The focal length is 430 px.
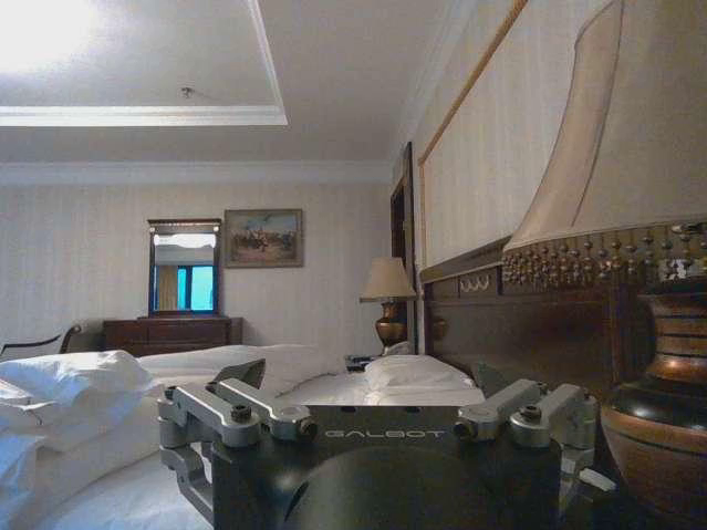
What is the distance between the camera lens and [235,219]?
174.60 inches

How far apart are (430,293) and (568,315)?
4.954 ft

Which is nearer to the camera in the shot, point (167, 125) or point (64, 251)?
point (167, 125)

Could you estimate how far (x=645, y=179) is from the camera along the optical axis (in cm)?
38.2

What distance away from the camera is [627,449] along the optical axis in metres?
0.468

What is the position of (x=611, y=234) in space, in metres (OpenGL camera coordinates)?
(0.230, 0.028, -0.387)

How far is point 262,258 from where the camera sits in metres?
4.409

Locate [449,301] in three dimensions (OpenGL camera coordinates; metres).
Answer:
(0.481, -0.183, -2.173)

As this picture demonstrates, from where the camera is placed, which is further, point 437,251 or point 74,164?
point 74,164

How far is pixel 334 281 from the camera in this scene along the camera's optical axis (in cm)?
442.4

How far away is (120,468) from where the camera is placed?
1033 mm

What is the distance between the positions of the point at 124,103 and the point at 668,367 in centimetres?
385.1

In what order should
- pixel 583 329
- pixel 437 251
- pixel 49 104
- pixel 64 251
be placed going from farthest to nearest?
pixel 64 251 → pixel 49 104 → pixel 437 251 → pixel 583 329

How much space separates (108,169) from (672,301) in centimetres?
498.7

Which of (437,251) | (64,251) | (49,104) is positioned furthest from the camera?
(64,251)

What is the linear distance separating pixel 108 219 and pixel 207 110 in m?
1.750

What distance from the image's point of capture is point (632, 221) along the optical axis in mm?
374

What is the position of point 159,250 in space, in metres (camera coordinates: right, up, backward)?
(-1.940, 0.143, -4.322)

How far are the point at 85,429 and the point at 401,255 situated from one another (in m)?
3.500

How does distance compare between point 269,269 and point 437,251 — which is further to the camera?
point 269,269

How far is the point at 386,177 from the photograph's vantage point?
4570 millimetres

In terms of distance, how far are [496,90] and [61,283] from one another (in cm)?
441.4

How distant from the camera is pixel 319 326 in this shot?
4.366 m
